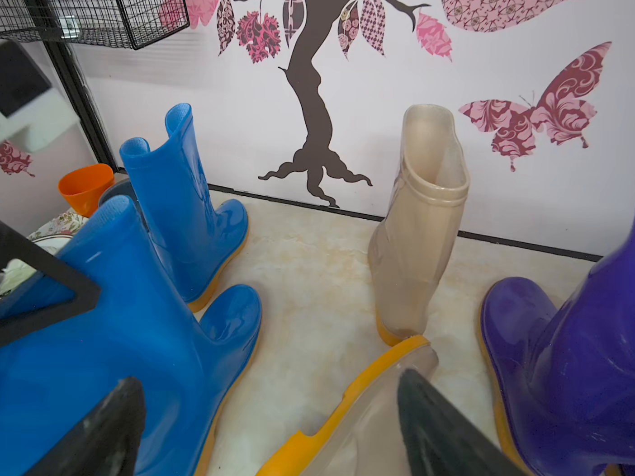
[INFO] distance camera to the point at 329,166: 0.646 m
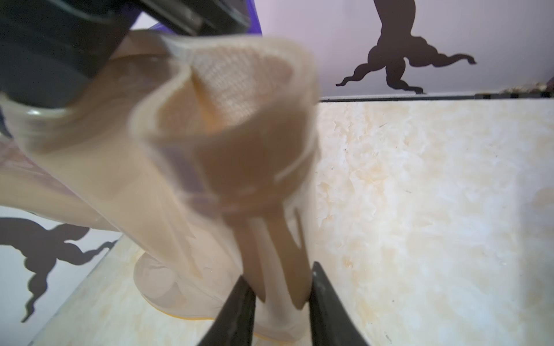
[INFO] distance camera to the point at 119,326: 0.328 m
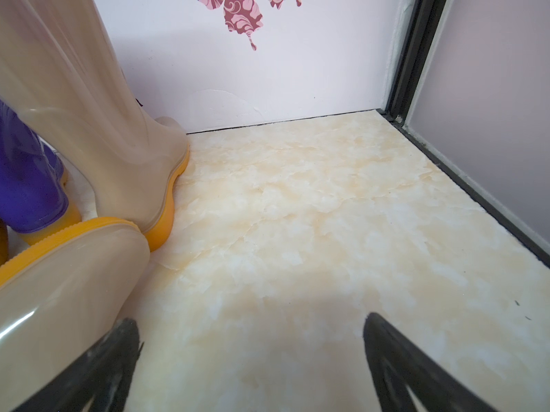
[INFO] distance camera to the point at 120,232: 0.160 m
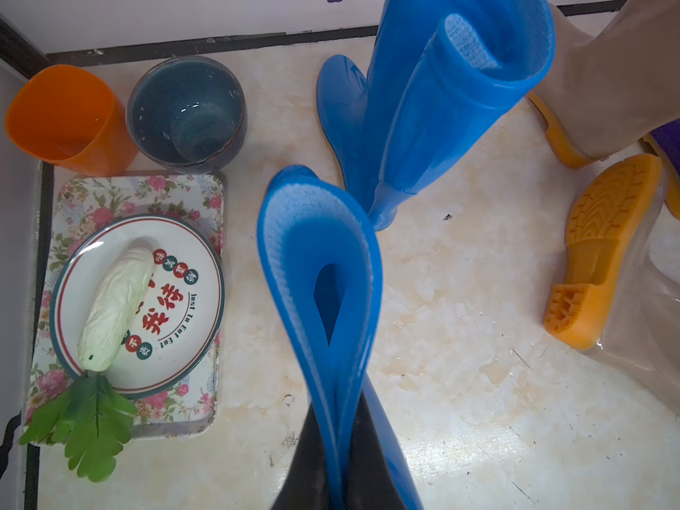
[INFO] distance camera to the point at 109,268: 0.310 m
